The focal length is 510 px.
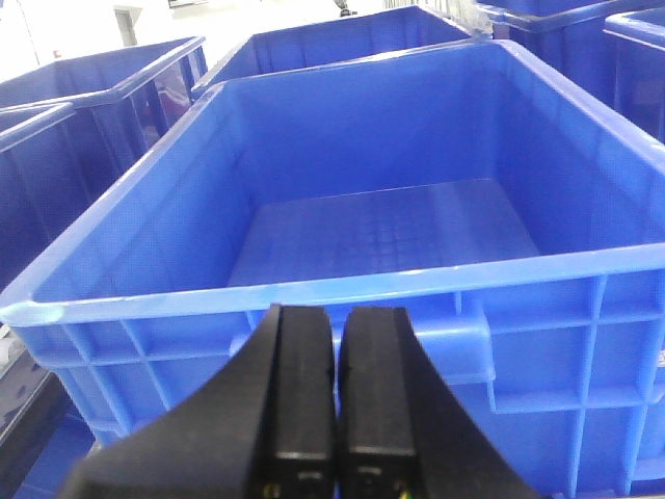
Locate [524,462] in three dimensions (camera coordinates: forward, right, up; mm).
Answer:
(255, 99, -116)

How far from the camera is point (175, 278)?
1.295 ft

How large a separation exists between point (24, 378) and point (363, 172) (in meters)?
0.40

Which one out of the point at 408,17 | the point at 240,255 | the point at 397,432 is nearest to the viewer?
the point at 397,432

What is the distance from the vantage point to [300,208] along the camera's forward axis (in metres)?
0.62

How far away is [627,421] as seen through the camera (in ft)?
0.78

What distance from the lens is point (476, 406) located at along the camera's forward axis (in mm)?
233

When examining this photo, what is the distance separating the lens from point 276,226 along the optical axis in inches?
23.19

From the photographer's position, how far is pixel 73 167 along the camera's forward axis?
614mm

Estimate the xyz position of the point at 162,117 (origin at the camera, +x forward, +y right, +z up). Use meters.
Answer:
(0.721, -0.223, 0.153)

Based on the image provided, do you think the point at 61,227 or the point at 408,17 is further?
the point at 408,17

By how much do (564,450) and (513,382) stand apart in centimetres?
5.5

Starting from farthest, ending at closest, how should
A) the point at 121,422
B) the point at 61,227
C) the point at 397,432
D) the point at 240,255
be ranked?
the point at 61,227, the point at 240,255, the point at 121,422, the point at 397,432

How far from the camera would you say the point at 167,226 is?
39.1 centimetres

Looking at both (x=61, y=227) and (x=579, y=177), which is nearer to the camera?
(x=579, y=177)

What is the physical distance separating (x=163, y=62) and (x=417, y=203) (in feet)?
1.41

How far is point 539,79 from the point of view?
40.1 cm

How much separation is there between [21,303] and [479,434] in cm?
22.6

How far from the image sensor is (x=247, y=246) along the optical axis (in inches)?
21.99

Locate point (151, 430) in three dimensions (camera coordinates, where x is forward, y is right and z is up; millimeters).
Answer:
(70, -23, -28)

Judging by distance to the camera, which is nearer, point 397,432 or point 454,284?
point 397,432

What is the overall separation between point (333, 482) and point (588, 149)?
0.31 metres

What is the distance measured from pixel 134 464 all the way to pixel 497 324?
17.6 centimetres
